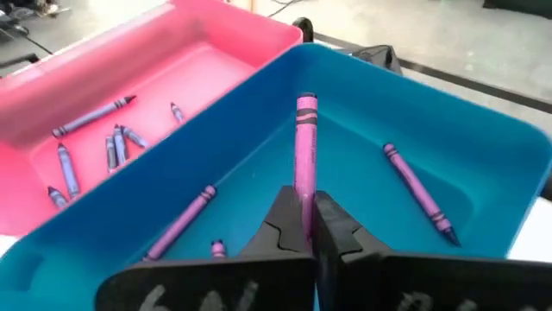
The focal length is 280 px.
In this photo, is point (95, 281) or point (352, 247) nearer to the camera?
point (352, 247)

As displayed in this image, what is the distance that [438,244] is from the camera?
0.186m

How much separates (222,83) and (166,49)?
0.092 m

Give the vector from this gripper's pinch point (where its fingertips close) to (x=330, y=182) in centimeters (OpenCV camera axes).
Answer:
(3.2, 0.3, 11.5)

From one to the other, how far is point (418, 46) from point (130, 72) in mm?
1893

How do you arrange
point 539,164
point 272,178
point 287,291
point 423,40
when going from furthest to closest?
point 423,40 > point 272,178 > point 539,164 > point 287,291

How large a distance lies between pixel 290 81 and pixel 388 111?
8.6cm

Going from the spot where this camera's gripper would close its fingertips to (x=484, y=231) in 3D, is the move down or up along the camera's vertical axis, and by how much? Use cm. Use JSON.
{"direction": "down", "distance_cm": 2.9}

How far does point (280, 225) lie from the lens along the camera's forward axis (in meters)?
0.074

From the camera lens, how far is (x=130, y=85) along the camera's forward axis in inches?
12.84

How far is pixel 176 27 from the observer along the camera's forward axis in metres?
0.342

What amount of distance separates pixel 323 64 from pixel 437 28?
6.789 ft

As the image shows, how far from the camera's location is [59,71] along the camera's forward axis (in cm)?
27.3

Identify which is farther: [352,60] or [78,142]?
[78,142]

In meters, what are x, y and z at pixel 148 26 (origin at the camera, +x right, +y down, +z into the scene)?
(-0.149, -0.149, 0.319)

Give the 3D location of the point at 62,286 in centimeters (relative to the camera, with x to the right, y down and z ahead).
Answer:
(-12.8, 7.7, 16.4)

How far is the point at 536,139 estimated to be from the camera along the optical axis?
6.19 inches

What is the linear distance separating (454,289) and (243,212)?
18.8 cm

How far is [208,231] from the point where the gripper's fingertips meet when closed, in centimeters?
12.4

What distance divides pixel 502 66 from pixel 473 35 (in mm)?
351

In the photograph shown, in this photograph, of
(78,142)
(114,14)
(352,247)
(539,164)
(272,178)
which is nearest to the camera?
(352,247)

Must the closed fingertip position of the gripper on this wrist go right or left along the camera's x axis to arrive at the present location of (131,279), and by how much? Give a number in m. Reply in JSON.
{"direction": "left", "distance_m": 0.029}

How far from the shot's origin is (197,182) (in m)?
0.217

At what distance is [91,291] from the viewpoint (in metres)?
0.182

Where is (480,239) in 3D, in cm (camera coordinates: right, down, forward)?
(12.6, 5.2, 17.1)

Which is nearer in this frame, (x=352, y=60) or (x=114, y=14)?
(x=352, y=60)

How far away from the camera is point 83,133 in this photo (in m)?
0.288
